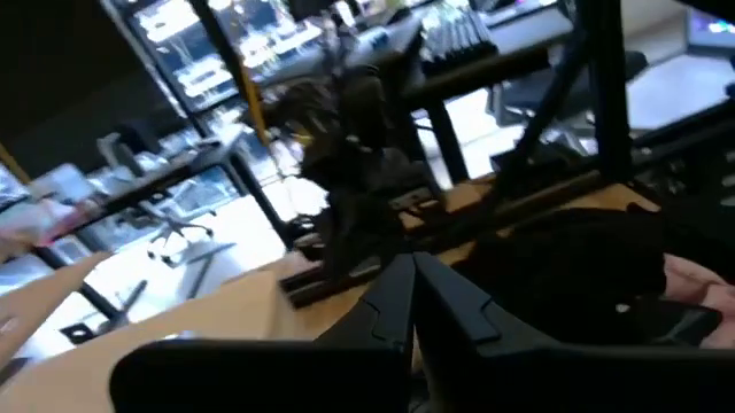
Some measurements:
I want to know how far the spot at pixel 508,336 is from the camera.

~6.0 cm

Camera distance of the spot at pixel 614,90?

~51.9 cm

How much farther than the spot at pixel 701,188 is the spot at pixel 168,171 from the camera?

~140.9 cm

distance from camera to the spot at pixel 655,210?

~52.7 cm

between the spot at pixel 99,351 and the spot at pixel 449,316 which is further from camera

The spot at pixel 99,351

